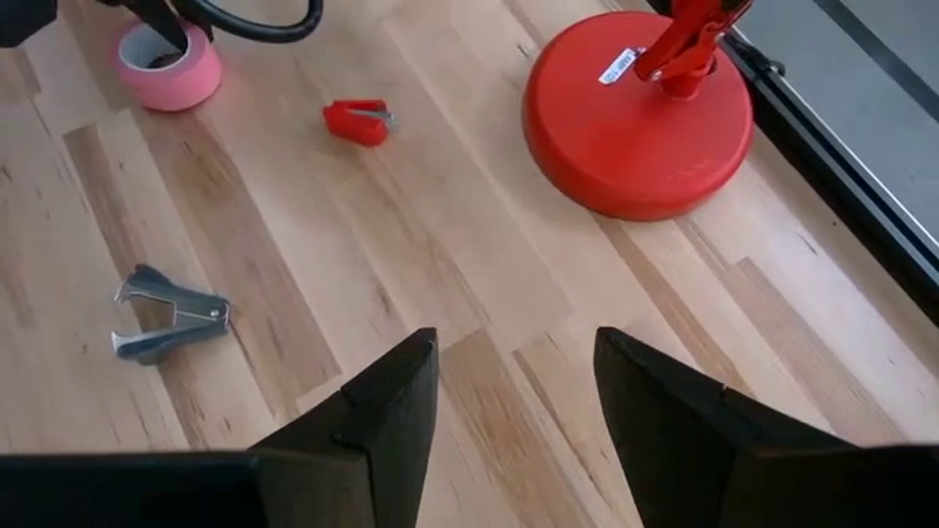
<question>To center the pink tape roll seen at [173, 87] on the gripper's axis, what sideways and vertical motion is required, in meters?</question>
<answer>Left 0.204 m, up 0.056 m.</answer>
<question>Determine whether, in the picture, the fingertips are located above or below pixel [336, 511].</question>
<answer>Above.</answer>
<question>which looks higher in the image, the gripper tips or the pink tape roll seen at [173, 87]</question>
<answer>The pink tape roll seen at [173, 87].</answer>
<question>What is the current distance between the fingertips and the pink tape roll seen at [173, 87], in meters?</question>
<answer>About 0.308 m.</answer>
